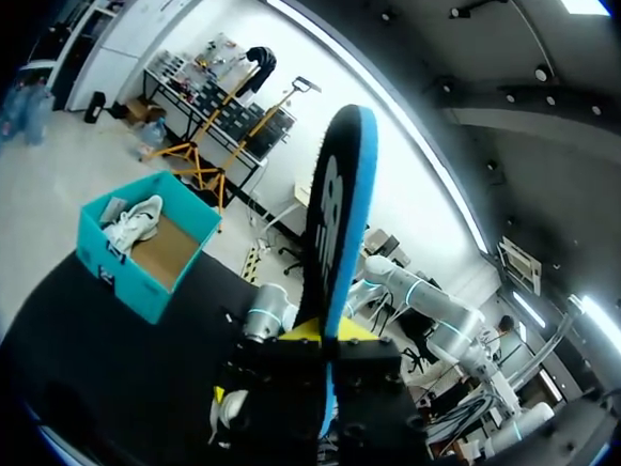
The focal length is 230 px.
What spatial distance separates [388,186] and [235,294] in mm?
3316

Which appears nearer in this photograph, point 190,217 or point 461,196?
point 190,217

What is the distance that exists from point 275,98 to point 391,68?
1.738 m

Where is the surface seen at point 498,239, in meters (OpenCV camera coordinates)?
(4.297, 0.140, 3.838)

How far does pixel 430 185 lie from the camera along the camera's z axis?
11.666 feet

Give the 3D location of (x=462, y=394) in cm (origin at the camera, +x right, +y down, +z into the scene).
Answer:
(84.9, 93.3, 81.0)

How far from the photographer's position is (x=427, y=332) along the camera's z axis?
4.062m

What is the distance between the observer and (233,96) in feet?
7.366

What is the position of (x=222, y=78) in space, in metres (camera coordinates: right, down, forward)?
(-1.231, -2.091, 2.364)

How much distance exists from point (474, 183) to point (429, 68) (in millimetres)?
2187

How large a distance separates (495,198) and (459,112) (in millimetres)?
2242

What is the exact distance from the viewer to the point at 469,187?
3.286m

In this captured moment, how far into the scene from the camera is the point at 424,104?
2.676 meters

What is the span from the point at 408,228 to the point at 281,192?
7.710 ft

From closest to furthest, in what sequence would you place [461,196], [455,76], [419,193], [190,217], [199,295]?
1. [199,295]
2. [190,217]
3. [455,76]
4. [461,196]
5. [419,193]

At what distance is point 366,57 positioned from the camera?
2.207 meters

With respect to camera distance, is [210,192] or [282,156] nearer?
[210,192]

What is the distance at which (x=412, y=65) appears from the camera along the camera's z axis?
239.3cm

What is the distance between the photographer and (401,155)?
10.844ft

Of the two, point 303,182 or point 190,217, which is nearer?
point 190,217

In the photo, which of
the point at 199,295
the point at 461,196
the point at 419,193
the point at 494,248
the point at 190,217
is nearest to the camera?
the point at 199,295

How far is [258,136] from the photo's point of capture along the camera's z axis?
8.587 ft

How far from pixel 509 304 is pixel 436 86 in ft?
20.463
